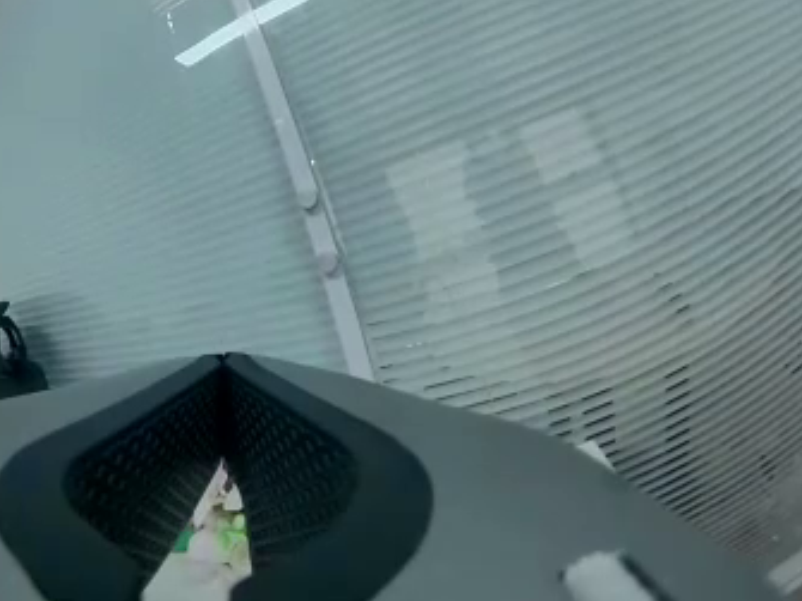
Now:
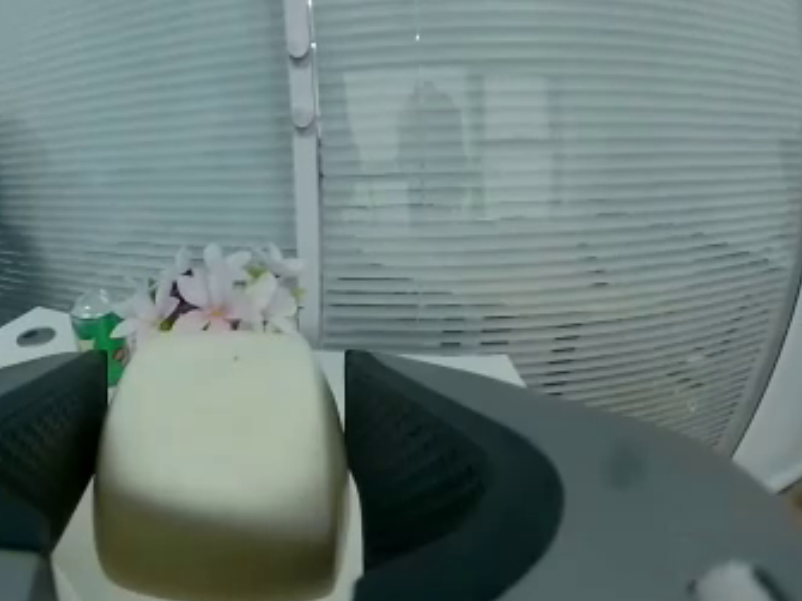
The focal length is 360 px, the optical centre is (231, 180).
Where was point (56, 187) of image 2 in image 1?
[116, 358]
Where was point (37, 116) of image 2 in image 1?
[90, 293]
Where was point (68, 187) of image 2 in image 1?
[127, 358]
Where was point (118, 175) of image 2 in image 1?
[172, 342]
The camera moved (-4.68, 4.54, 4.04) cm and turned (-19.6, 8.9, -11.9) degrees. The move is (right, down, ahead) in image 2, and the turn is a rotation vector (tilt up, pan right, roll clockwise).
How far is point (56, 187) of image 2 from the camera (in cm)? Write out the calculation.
Same point in image 1: (116, 358)
Lens distortion: too large to triangulate
Estimated depth ≈ 66.7 cm
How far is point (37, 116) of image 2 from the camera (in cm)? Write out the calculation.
Same point in image 1: (90, 293)
Lens distortion: too large to triangulate
Estimated depth ≈ 65.9 cm
